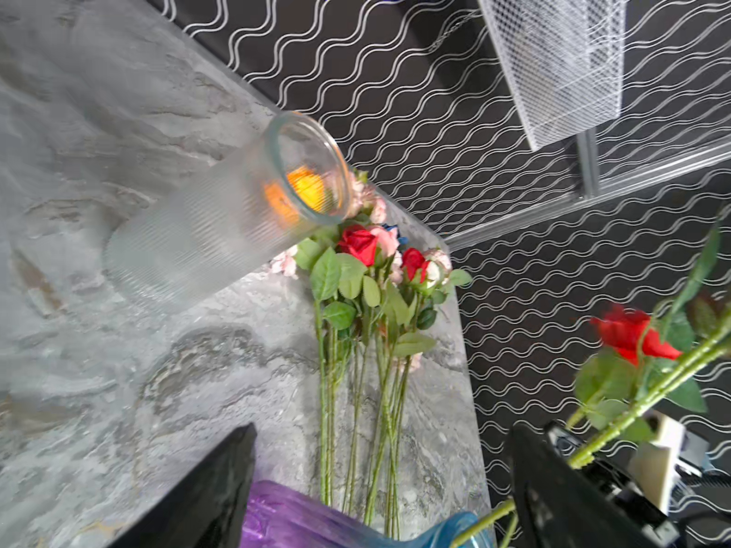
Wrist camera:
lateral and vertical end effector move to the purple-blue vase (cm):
left by 6.5 / down by 17.1
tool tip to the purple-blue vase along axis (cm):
5.9
